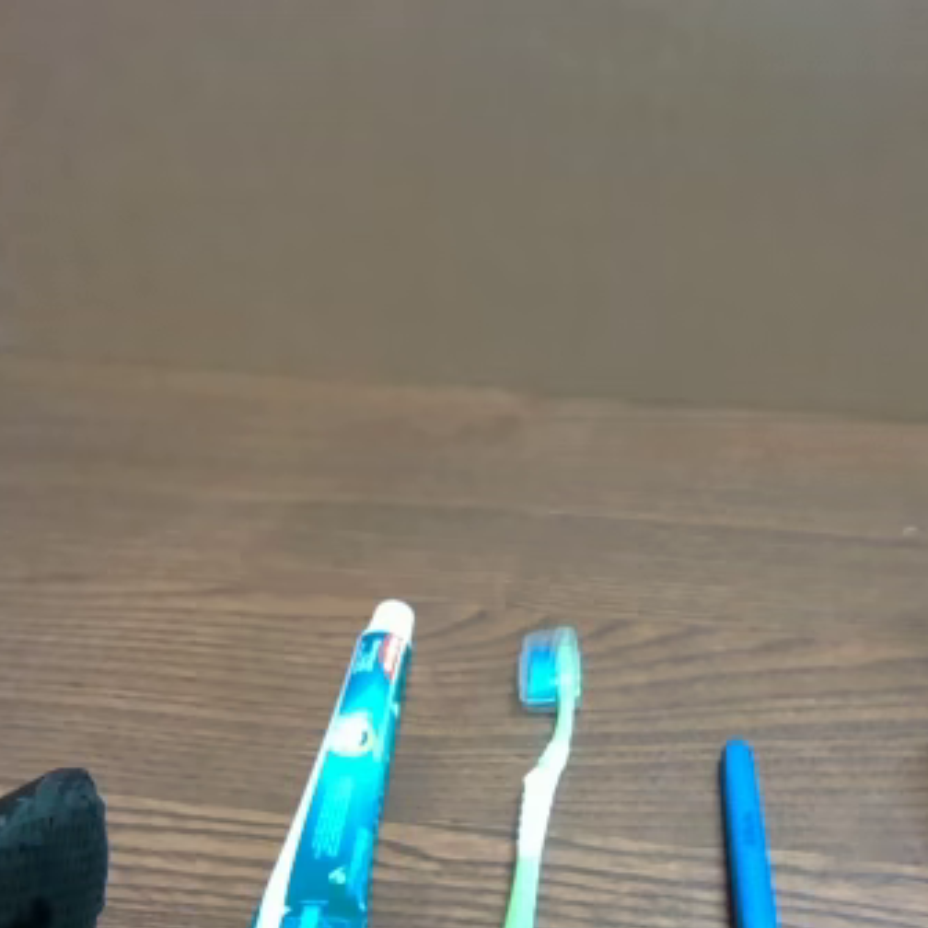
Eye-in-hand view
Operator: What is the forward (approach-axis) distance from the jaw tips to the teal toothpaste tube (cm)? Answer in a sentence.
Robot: Projected onto the approach axis, the distance from the fingertips to the teal toothpaste tube comes to 11.9 centimeters.
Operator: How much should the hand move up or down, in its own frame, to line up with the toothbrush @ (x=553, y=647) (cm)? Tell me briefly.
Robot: You'd move 15.1 centimeters down.
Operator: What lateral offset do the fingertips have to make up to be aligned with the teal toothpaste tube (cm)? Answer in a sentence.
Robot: Taken left-right from the claw, the teal toothpaste tube is located 7.0 centimeters left.
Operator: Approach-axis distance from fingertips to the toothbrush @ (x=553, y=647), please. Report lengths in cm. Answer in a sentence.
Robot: The fingertips would draw even with the toothbrush @ (x=553, y=647) after a forward move of 24.3 centimeters.
